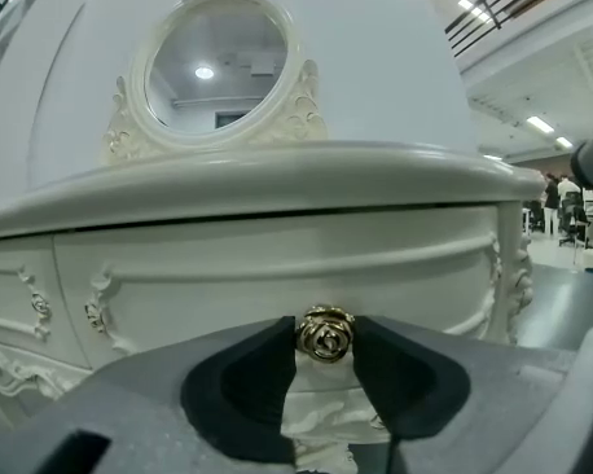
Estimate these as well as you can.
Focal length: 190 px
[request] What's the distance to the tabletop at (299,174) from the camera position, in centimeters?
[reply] Looks like 8.8 centimeters.
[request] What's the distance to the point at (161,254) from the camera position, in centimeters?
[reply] Looks like 11.0 centimeters.
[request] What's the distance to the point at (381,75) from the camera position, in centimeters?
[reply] Looks like 51.0 centimeters.
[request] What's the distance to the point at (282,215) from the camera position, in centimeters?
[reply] Looks like 10.4 centimeters.
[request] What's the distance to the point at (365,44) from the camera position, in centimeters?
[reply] Looks like 49.2 centimeters.
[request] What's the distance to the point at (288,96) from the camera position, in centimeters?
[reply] Looks like 45.6 centimeters.
